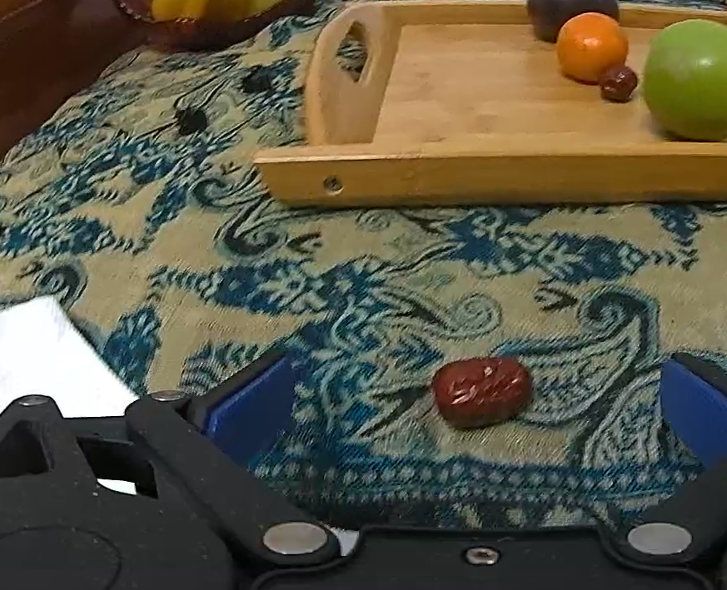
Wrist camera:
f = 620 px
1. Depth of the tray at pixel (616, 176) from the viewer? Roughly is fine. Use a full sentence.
From where the picture was taken, the tray at pixel (616, 176) is about 23 centimeters away.
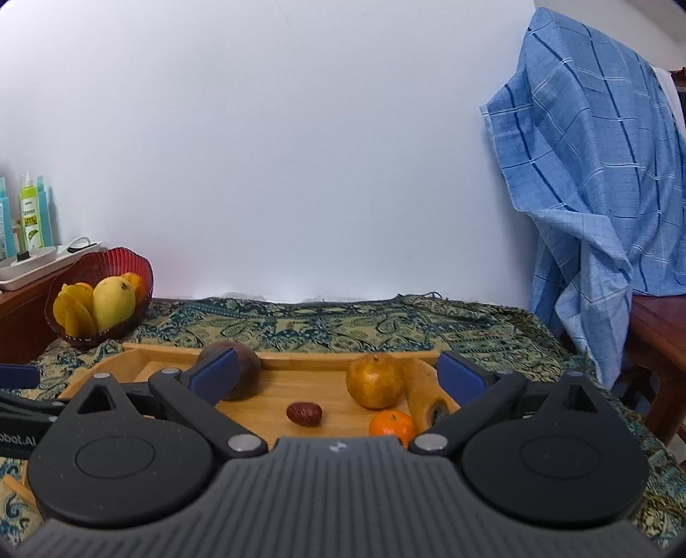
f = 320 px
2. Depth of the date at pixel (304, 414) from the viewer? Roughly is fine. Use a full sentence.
From where the picture was taken, the date at pixel (304, 414) is about 25 centimeters away.
